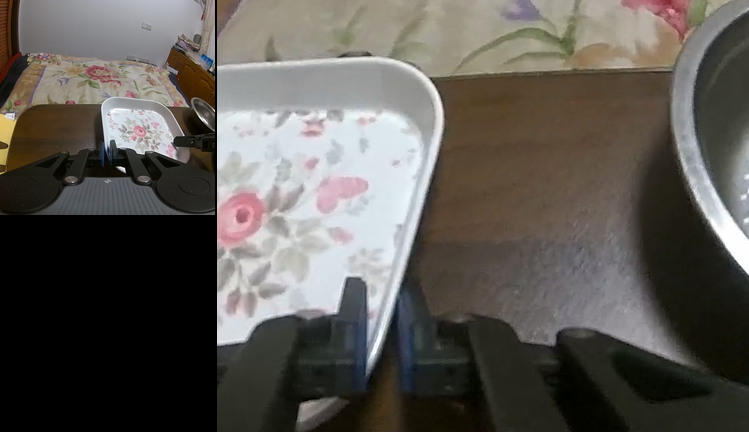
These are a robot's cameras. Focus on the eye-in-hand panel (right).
The direct distance between the dark wooden table seen at (546,210) and the white rectangular plate seen at (245,218) works out to 105 millimetres.
The estimated depth of the dark wooden table seen at (546,210) from the camera is 192 millimetres.
The white rectangular plate seen at (245,218) has a depth from the camera of 182 millimetres.
The surface at (637,220) sits 185 millimetres from the camera.
In the comparison between the surface at (673,93) and the surface at (661,202), the closer to the camera is the surface at (673,93).
From the lens, the surface at (448,308) is about 179 millimetres away.
From the surface at (448,308) to the surface at (661,202) it is 81 millimetres.
Weighing the surface at (617,29) against the surface at (649,260) for camera distance, the nearer is the surface at (649,260).
